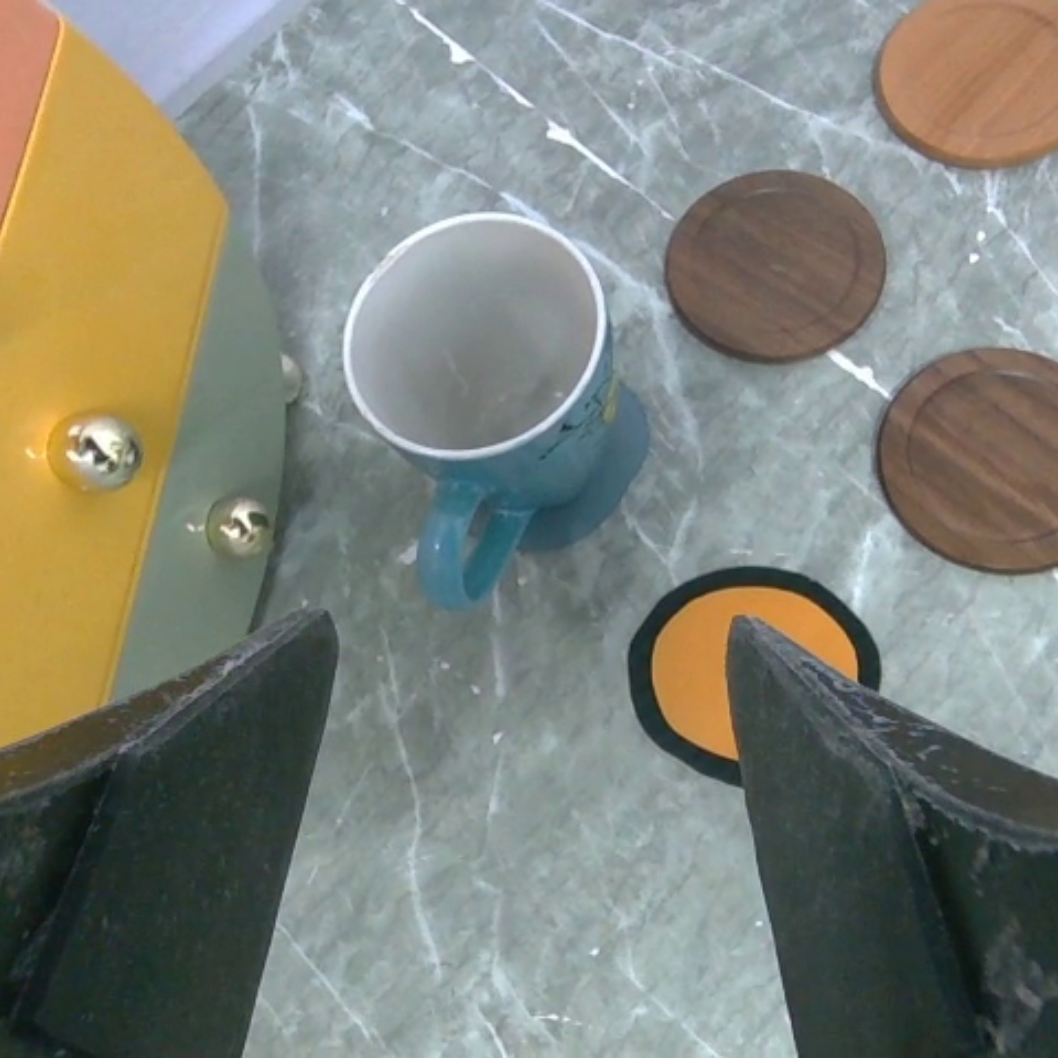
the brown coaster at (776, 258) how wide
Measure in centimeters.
about 8.9 centimeters
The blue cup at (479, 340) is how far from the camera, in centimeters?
about 32.2 centimeters
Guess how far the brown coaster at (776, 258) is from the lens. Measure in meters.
about 0.360 meters
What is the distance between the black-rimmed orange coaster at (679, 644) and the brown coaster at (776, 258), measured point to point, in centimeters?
about 16.6 centimeters
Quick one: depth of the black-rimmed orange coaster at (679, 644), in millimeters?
about 330 millimeters
